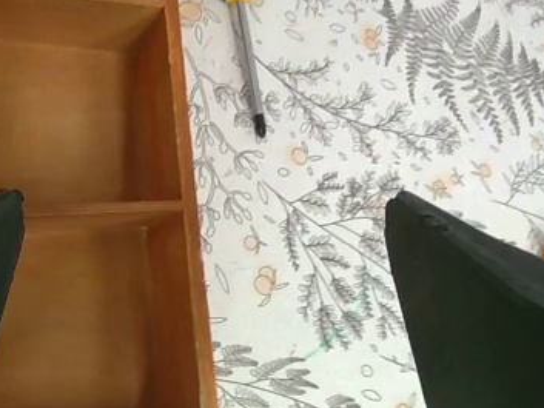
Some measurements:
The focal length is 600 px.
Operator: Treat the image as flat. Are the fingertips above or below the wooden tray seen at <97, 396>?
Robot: above
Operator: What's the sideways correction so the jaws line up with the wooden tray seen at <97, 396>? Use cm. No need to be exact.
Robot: 4 cm left
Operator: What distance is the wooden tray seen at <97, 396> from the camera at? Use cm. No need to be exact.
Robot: 23 cm
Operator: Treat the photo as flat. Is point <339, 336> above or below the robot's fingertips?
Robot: below
